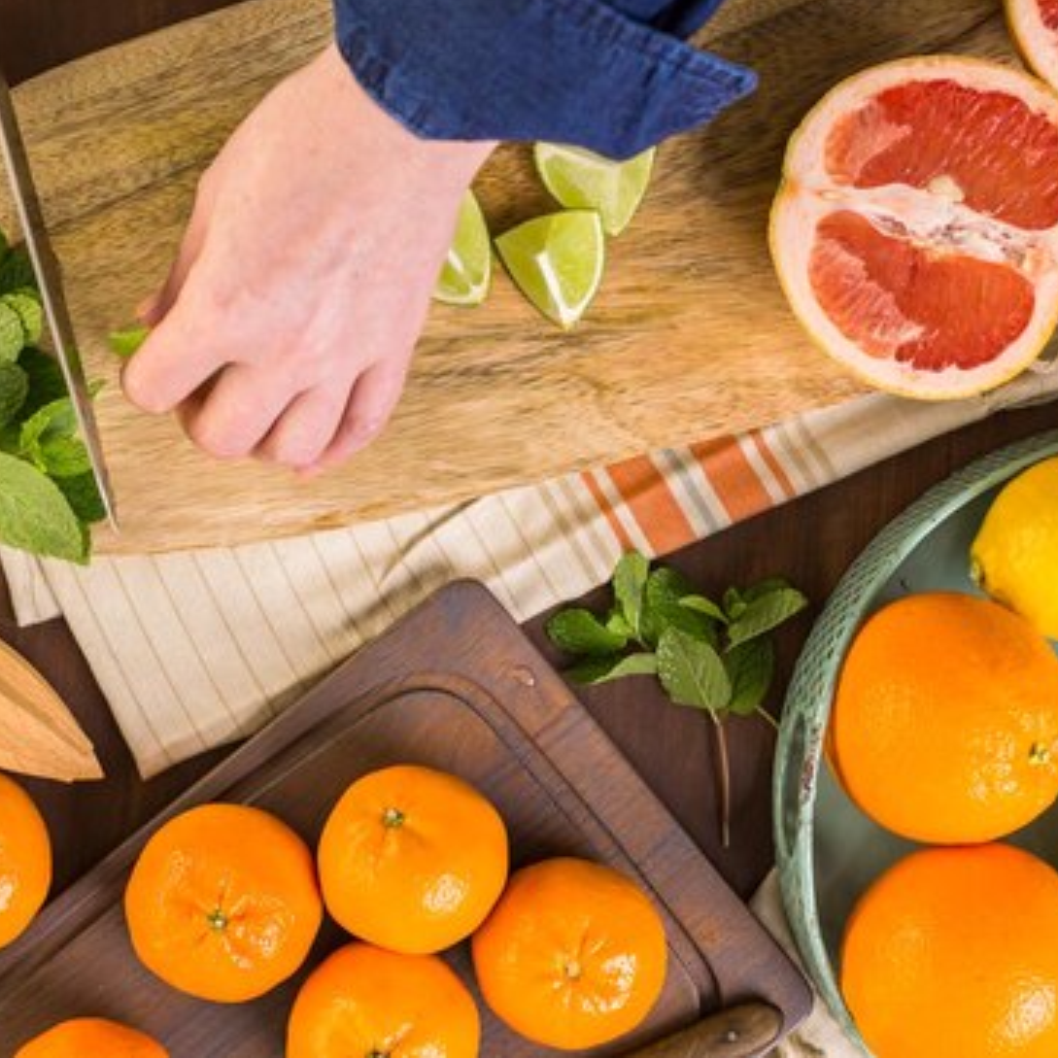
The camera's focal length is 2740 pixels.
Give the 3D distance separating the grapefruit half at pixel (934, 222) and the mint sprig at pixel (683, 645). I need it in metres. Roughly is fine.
About 0.16 m.

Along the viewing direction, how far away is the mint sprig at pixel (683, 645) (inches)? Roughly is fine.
About 35 in from the camera.

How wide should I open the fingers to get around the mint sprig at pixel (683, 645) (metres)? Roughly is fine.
Best guess: 0.07 m.

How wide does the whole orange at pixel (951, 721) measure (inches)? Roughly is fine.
Something like 3 in.

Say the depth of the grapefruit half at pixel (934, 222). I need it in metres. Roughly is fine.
About 0.87 m.

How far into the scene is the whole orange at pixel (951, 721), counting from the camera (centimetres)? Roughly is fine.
Maybe 82 cm.

